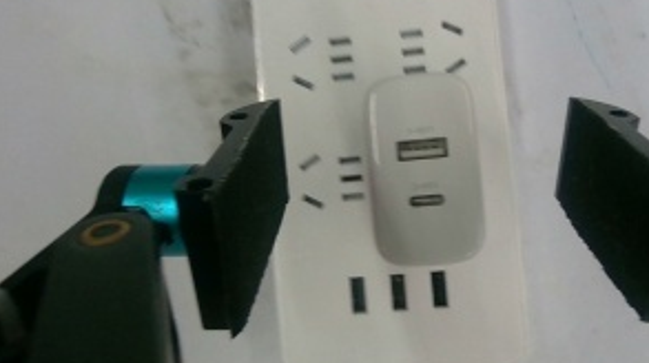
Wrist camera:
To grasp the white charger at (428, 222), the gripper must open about 0.037 meters.
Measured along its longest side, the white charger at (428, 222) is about 0.065 meters.
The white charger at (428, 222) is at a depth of 0.165 meters.
